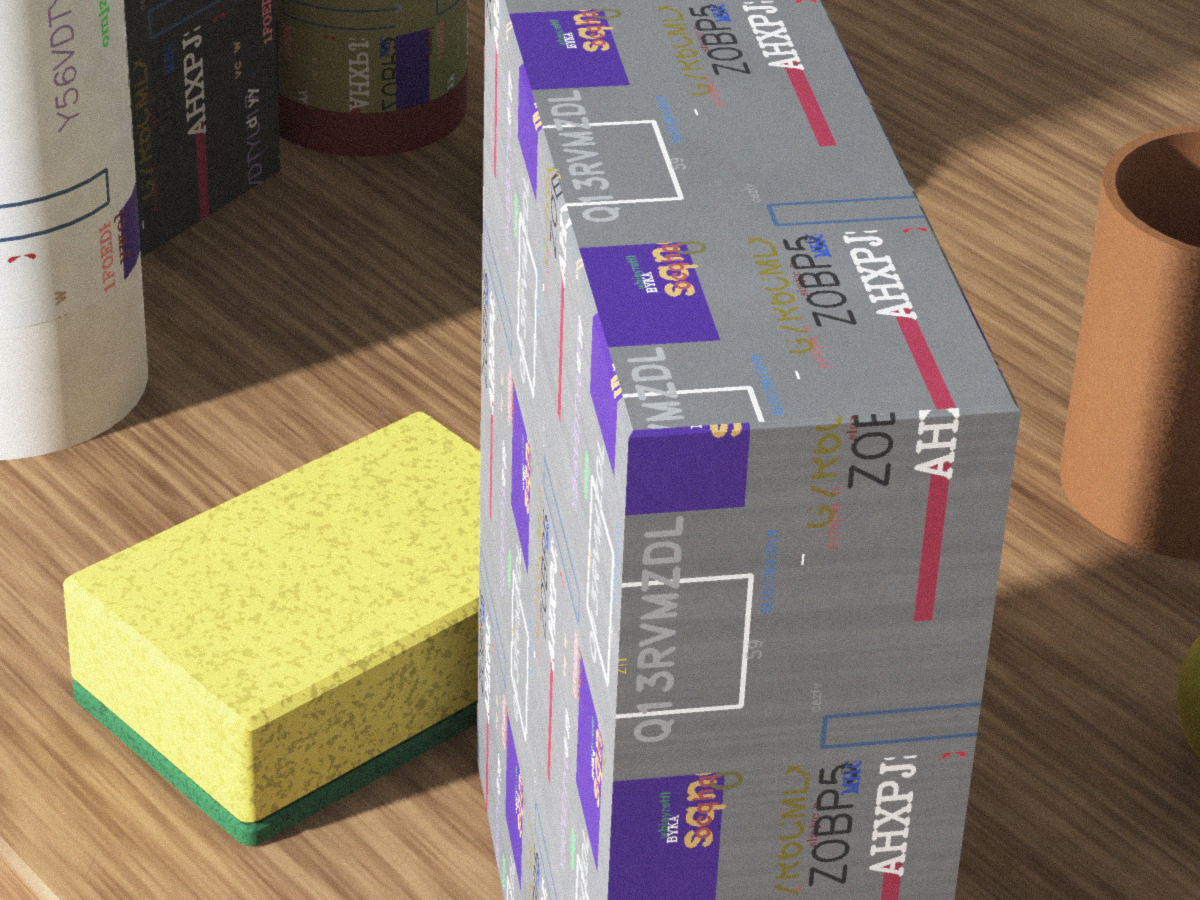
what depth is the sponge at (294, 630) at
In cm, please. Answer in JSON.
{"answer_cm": 66.6}
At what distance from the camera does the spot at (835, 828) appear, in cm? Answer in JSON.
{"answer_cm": 49.3}
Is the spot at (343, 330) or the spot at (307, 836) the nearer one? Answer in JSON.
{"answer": "spot at (307, 836)"}
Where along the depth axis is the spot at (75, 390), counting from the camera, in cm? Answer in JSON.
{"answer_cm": 77.3}
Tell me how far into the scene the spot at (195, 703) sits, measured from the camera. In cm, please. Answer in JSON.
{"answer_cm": 65.1}
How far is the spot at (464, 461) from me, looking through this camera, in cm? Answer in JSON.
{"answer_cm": 72.0}
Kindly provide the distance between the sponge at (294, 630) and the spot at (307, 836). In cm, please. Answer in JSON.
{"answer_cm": 4.6}
